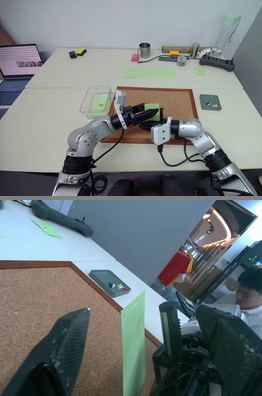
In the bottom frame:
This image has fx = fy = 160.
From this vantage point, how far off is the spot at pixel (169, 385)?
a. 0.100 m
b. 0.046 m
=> a
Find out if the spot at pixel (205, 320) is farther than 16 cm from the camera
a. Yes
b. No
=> b
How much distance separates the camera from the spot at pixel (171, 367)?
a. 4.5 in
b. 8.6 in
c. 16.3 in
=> a
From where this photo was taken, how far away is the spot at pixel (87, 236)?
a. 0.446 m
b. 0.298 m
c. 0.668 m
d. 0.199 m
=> c
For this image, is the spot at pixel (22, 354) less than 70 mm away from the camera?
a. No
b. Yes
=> a
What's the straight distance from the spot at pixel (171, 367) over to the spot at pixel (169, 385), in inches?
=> 0.7 in
